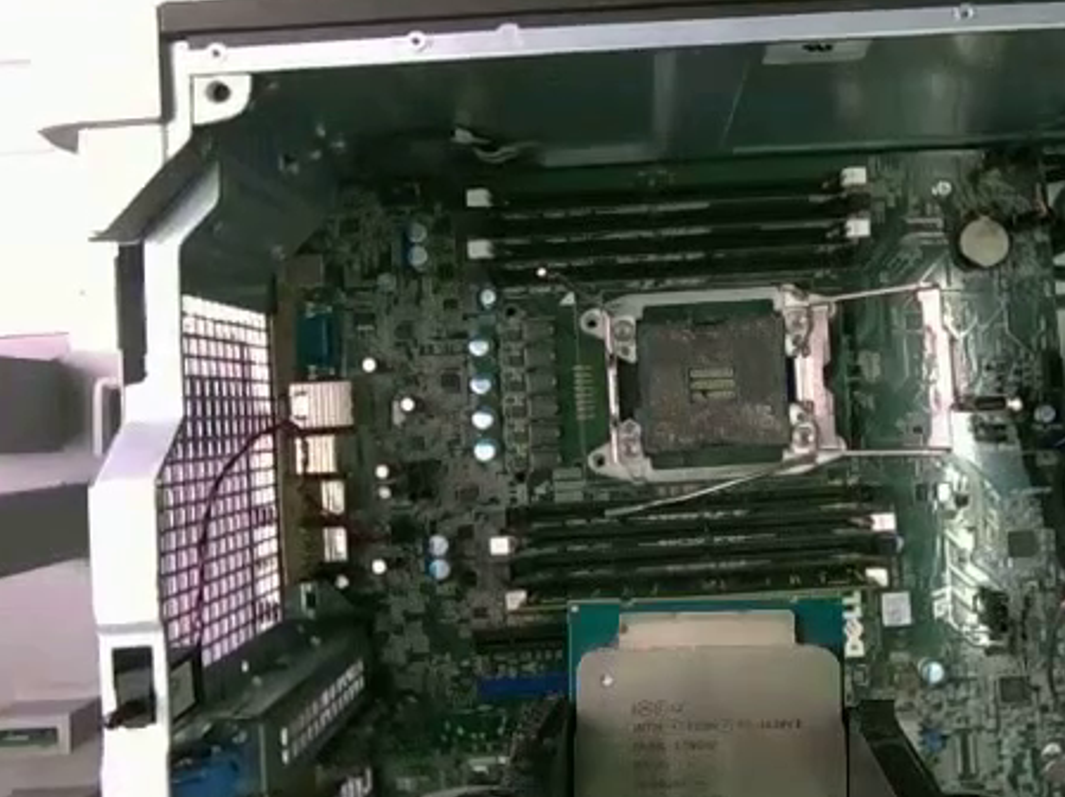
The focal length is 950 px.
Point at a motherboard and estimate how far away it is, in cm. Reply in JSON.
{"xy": [729, 383], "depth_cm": 37.9}
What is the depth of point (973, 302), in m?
0.384
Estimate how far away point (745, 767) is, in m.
0.149
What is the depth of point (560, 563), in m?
0.372
